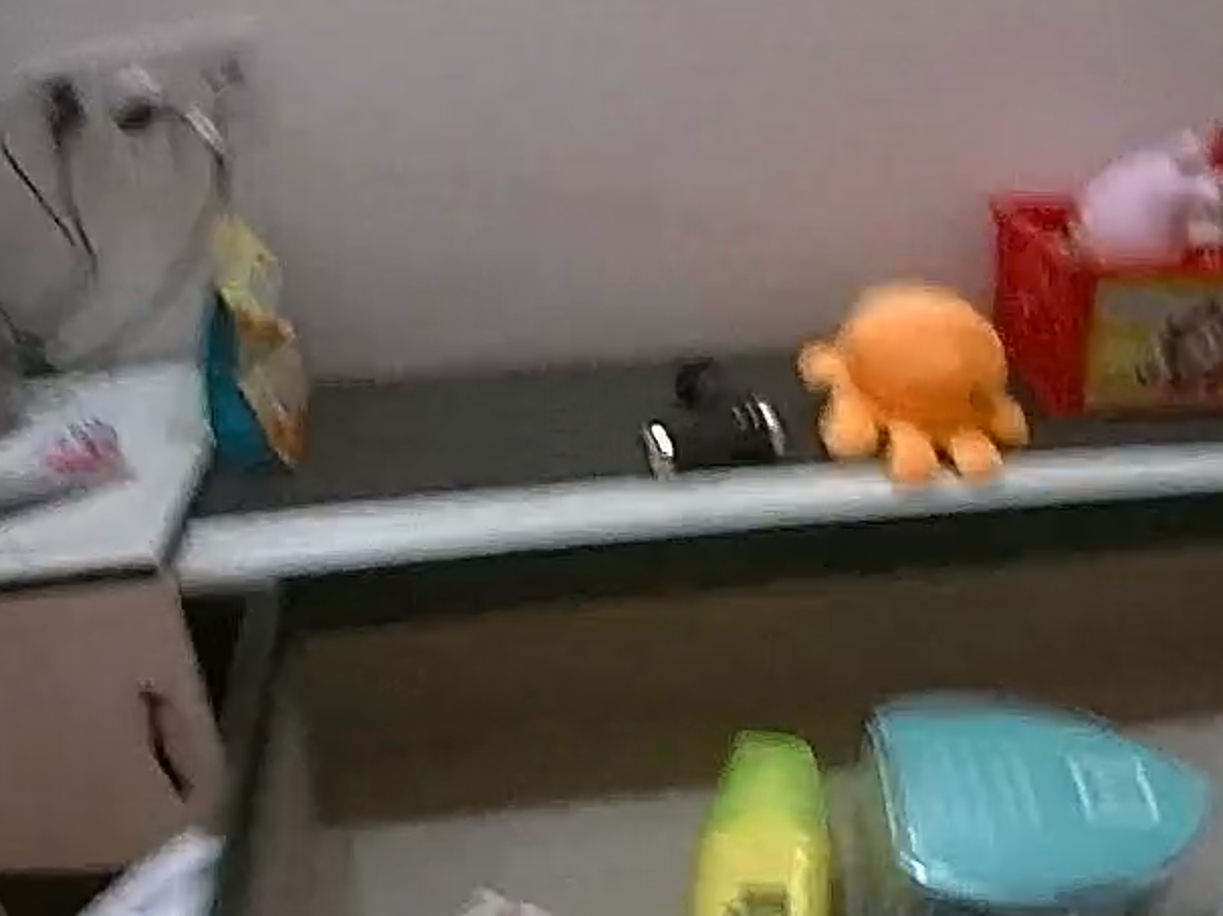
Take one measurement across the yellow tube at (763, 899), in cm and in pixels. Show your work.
Real size: about 2.8 cm
Edges: (688, 893), (837, 905)
Size in the image = sqrt((837 - 688)^2 + (905 - 893)^2) = 149 px
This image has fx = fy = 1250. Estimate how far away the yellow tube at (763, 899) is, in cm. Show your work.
Depth = focal length * real size / size in the image = 1250 * 2.8 / 149 = 23.5 cm
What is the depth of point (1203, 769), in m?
0.270
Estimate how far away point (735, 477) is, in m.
1.026
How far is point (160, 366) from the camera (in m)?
1.222
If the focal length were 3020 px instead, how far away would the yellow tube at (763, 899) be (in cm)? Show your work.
Depth = focal length * real size / size in the image = 3020 * 2.8 / 149 = 56.8 cm
